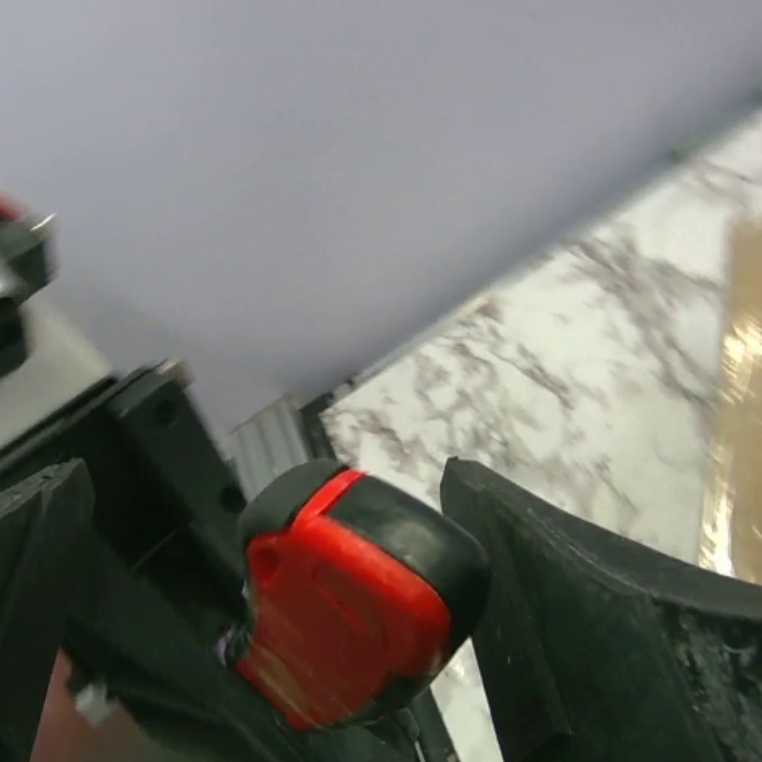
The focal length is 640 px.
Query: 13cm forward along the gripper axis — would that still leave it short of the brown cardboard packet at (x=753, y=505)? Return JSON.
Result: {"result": false}
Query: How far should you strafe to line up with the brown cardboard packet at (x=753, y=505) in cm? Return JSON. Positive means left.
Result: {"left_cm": -22.1}
